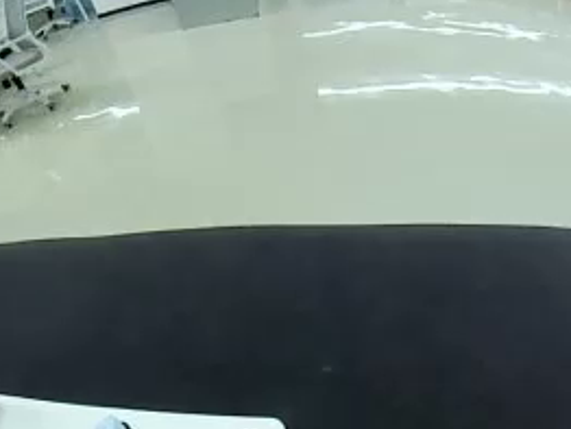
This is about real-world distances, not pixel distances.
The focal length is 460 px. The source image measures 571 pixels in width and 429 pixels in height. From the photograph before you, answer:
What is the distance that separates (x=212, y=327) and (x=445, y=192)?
153.0 centimetres

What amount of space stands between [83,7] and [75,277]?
5319mm

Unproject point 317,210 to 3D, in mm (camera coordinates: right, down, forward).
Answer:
(115, -18, 1666)

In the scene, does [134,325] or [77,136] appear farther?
[77,136]

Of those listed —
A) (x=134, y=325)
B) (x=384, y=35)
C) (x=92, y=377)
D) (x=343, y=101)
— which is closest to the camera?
(x=92, y=377)

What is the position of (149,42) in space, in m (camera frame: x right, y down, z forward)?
(-1.034, -1.511, 3.687)

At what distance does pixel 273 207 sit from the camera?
170.6 centimetres

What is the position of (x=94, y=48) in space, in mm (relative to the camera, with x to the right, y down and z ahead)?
(-1612, -1610, 3875)

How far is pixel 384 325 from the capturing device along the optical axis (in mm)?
317

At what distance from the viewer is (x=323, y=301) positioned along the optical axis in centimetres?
33.7

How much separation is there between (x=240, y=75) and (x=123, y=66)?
112.0 cm

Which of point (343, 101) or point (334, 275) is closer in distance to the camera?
point (334, 275)

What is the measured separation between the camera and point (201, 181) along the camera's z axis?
74.56 inches

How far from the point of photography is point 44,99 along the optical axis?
284.6 centimetres

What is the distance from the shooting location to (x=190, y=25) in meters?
3.801

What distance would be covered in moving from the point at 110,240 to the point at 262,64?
2621 millimetres

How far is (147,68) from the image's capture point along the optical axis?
123.87 inches

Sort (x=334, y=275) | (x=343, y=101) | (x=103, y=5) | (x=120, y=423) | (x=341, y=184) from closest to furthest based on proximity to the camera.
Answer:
(x=120, y=423) < (x=334, y=275) < (x=341, y=184) < (x=343, y=101) < (x=103, y=5)

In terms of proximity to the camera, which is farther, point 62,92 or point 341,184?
point 62,92

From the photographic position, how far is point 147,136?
90.03 inches

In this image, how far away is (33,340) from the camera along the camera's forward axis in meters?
0.322

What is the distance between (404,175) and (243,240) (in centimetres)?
149.7

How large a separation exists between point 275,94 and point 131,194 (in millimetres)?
1015
